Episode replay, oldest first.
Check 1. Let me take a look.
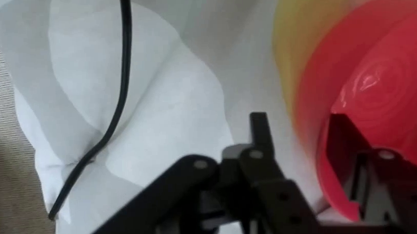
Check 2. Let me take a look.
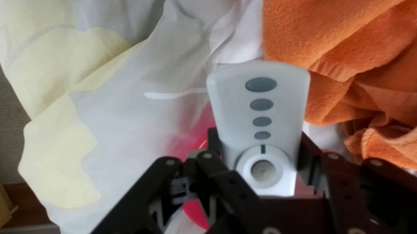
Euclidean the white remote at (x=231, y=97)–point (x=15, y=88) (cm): 25.8
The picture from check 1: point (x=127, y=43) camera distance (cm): 20.2
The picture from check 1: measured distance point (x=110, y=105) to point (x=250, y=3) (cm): 10.6
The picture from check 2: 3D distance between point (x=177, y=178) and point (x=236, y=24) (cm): 17.1
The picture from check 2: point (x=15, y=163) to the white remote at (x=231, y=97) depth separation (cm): 93.3
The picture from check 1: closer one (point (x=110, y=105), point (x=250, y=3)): point (x=250, y=3)
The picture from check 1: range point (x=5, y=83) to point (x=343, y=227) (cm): 117.4
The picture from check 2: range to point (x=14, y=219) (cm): 108.7
